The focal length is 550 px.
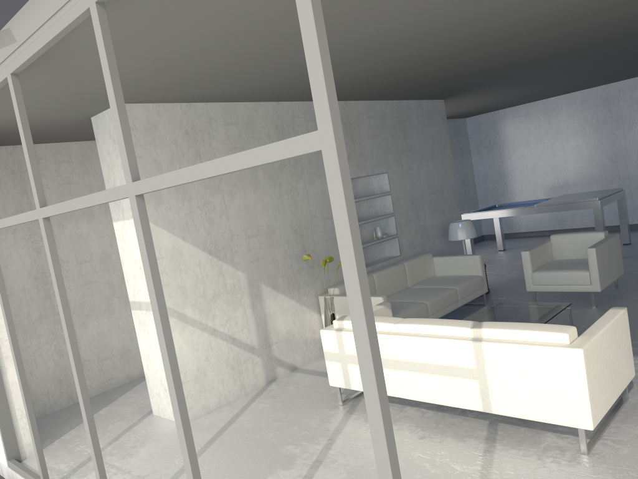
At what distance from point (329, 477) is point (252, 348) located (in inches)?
73.2

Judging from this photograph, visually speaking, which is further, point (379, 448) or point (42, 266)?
point (42, 266)

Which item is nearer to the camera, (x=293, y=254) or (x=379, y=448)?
(x=379, y=448)

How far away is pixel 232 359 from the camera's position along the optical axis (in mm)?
4690

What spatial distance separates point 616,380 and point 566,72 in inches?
189

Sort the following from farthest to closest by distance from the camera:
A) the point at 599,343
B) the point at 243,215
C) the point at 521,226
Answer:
the point at 521,226, the point at 243,215, the point at 599,343

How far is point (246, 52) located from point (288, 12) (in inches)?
25.9

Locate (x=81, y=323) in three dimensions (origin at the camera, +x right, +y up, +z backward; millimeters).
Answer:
(-2328, -823, -5426)

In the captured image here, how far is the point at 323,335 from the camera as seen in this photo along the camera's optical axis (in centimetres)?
410

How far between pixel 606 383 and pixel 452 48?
2.62m

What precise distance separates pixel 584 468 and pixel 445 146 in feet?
16.9

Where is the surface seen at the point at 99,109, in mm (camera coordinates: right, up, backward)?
(-1659, 984, -4186)

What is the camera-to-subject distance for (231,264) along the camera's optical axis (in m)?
4.74

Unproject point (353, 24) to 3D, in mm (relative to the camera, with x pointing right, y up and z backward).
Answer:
(196, 1214, -3124)

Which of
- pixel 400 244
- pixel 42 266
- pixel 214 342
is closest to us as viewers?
pixel 214 342

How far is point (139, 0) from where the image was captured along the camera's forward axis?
2.24 metres

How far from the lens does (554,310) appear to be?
4.93 metres

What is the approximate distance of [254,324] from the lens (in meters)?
4.88

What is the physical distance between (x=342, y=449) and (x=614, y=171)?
808cm

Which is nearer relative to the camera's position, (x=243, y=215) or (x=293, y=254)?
(x=243, y=215)

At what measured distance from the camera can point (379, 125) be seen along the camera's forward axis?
6351 mm

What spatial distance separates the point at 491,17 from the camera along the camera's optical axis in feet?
11.5

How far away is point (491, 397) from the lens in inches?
127
